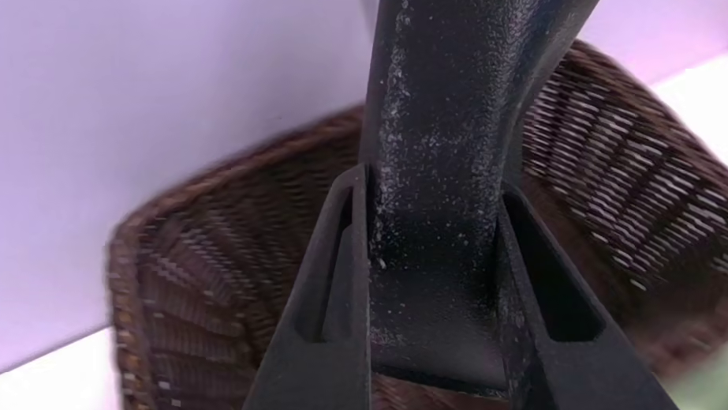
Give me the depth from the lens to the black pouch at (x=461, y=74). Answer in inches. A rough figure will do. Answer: 4 inches
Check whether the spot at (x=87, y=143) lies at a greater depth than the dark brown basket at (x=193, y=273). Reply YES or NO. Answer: NO
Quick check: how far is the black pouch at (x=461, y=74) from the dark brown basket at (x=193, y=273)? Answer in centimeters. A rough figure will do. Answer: 25 centimeters
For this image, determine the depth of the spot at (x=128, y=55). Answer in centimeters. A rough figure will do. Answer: 23 centimeters
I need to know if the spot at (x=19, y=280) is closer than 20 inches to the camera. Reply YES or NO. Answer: YES
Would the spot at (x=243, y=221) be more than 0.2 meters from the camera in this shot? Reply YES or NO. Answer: YES
